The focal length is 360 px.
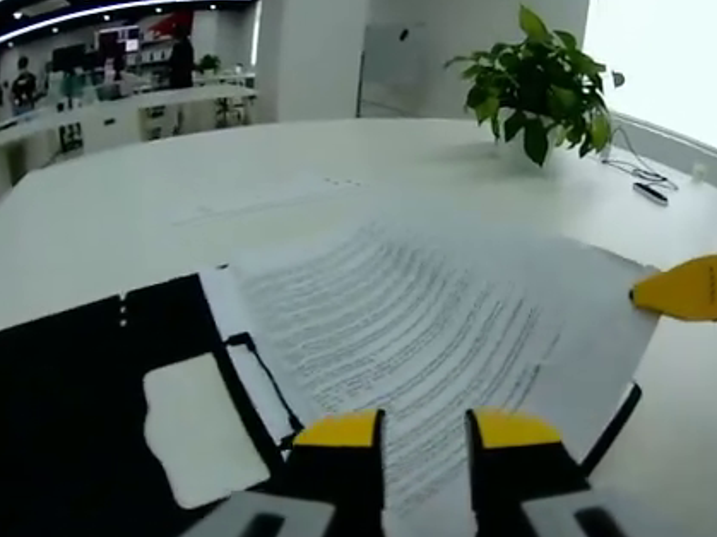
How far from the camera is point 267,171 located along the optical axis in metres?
0.58

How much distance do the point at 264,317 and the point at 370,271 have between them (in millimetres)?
106

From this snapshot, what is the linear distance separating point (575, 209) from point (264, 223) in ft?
1.59

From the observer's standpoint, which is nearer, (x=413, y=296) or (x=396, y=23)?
(x=413, y=296)

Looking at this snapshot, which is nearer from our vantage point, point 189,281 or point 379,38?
point 189,281

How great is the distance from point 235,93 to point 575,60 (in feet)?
7.00

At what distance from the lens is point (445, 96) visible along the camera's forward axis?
2720 mm

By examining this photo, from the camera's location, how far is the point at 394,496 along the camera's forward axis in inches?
5.79

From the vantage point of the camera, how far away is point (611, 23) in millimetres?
1455

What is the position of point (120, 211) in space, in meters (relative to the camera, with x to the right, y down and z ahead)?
(-0.349, -0.073, 0.434)

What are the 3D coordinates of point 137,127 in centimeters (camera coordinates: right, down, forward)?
(-135.6, -78.2, 172.9)

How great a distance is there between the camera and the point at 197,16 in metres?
4.94

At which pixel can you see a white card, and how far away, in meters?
[202, 424], 0.181 meters

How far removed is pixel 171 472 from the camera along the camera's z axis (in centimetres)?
15.2

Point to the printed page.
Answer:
[408, 322]

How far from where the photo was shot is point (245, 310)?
264 millimetres

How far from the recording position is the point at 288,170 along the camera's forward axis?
1.937 ft

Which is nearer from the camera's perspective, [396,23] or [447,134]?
[447,134]

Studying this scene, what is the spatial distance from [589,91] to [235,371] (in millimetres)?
829
